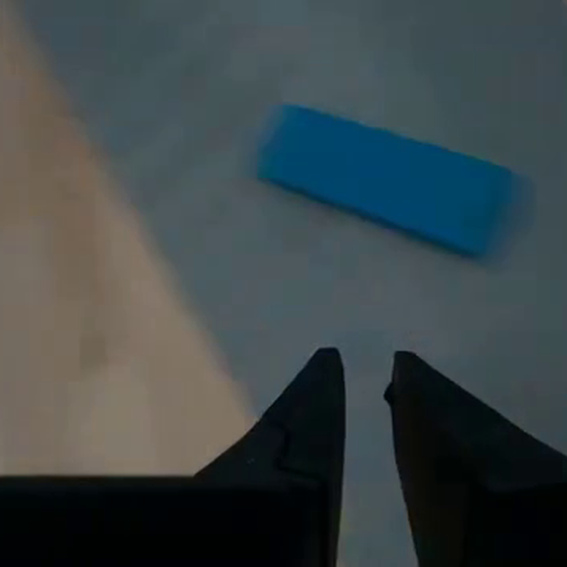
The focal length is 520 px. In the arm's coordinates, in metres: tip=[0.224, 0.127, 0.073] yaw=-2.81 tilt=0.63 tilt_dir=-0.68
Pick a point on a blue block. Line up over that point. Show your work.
Blue block: at (420, 188)
Going straight down, the gripper lands at: (417, 374)
Offset right in the image ≈ 0.002 m
Offset up in the image ≈ 0.065 m
Image right, in the arm's axes = (cos(yaw), sin(yaw)) = (cos(-2.81), sin(-2.81)) = (-0.946, -0.326)
Image up, in the arm's axes = (-sin(yaw), cos(yaw)) = (0.326, -0.946)
Move = offset right × image right + offset up × image up = 0.002 × (-0.946, -0.326) + 0.065 × (0.326, -0.946) = (0.019, -0.062) m
Target = tip + move = (0.224, 0.127) + (0.019, -0.062) = (0.243, 0.065) m
Length of the move = √(0.019² + (-0.062)²) = 0.065 m
Lined up already (within 0.02 m)? 0.065 ≥ 0.02, so no
